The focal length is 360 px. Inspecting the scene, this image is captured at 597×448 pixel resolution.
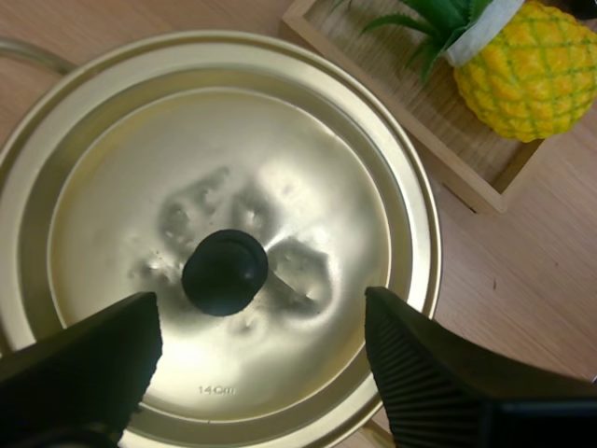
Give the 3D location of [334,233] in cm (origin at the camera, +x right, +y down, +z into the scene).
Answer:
(1.2, 0.4, 14.4)

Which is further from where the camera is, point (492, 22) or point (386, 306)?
point (492, 22)

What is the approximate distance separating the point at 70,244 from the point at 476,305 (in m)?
0.22

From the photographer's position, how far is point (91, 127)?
127 mm

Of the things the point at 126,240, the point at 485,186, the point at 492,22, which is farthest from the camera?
the point at 485,186

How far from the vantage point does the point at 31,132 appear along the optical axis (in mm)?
121

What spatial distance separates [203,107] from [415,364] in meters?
0.11

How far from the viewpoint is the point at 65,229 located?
13.1cm

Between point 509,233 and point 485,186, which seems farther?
point 509,233

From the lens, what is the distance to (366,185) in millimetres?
144

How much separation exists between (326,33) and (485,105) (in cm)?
9.2

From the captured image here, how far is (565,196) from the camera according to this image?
23.4cm

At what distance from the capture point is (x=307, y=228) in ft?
0.47

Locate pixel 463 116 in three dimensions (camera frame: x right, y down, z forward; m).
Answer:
(0.093, -0.063, 0.213)

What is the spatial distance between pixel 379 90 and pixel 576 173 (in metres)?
0.15

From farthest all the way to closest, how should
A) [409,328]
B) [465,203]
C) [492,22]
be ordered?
1. [465,203]
2. [492,22]
3. [409,328]

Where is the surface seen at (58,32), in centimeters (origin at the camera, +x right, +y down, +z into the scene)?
(-12.8, -9.9, 18.6)

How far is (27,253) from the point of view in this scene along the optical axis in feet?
0.41

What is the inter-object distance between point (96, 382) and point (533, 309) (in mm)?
251

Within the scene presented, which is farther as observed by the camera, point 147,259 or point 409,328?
point 147,259

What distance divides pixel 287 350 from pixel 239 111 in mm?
94

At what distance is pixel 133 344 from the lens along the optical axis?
0.10 m

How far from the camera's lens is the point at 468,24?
15.9 centimetres
